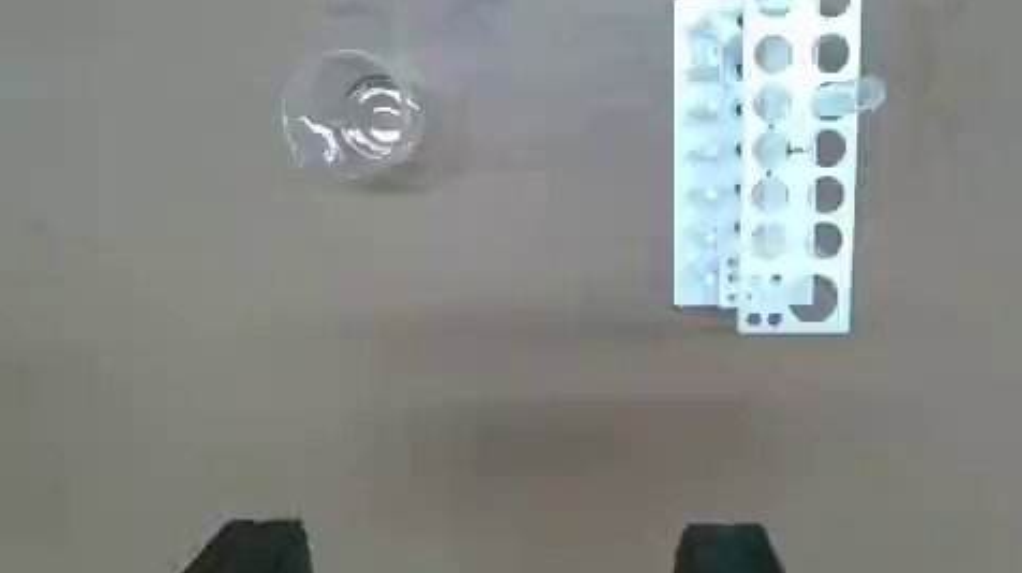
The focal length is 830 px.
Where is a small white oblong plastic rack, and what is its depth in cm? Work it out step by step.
Position in the image: (799, 11)
Endpoints: (741, 149), (857, 151)
Span in pixels = √((857 − 741)² + (151 − 149)²) = 116 px
True span ≈ 6.9 cm
Distance from the camera = focal length × true span ÷ span in pixels = 830 × 6.9 ÷ 116 = 49.4 cm
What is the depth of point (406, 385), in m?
0.623
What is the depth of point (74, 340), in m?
0.620
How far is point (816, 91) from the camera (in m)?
0.492
